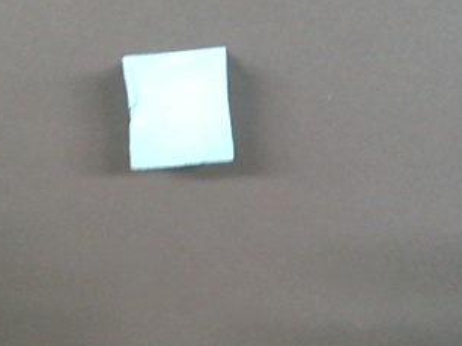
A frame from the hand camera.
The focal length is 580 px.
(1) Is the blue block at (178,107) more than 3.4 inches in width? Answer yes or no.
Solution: no
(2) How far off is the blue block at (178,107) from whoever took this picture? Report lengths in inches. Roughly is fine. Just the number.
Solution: 13
